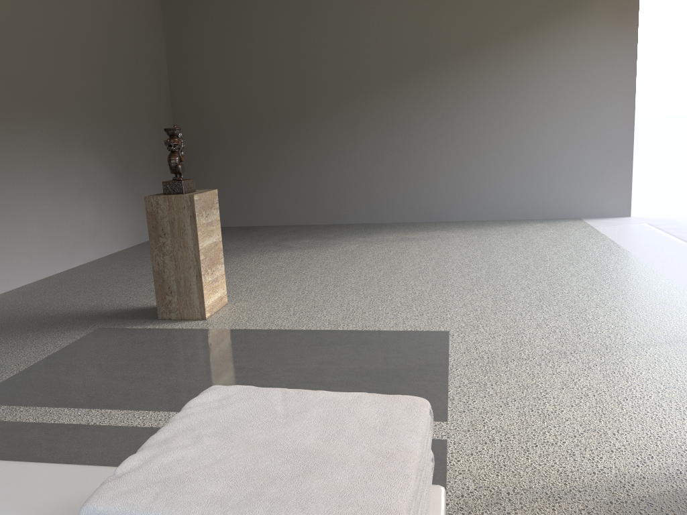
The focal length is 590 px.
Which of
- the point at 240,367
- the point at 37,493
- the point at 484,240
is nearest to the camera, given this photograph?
the point at 37,493

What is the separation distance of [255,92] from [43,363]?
4.44 meters

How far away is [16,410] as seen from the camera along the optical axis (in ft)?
7.46

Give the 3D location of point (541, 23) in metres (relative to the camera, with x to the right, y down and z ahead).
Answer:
(1.97, -2.27, 5.91)

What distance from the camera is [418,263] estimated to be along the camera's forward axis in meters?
4.44

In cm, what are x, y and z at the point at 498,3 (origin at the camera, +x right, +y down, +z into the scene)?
(154, -248, 594)

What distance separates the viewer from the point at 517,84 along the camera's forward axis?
6057mm

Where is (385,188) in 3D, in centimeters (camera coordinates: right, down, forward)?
(46, -69, 651)

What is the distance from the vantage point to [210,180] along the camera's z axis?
6.85m

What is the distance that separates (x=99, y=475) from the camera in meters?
0.85

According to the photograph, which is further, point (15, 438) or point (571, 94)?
point (571, 94)

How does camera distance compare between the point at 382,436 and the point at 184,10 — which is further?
the point at 184,10

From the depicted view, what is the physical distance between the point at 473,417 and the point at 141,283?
116 inches

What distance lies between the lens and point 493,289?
11.9 ft

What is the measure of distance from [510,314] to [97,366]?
2047 mm

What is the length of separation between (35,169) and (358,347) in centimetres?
320

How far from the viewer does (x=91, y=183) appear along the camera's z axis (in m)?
5.25

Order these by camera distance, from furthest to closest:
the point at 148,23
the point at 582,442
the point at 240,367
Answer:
the point at 148,23
the point at 240,367
the point at 582,442

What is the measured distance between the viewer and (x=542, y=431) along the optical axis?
1909 mm

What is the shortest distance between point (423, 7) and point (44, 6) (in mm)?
3503

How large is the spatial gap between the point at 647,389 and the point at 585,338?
56cm

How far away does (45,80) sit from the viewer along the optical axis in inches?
184

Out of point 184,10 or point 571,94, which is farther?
point 184,10
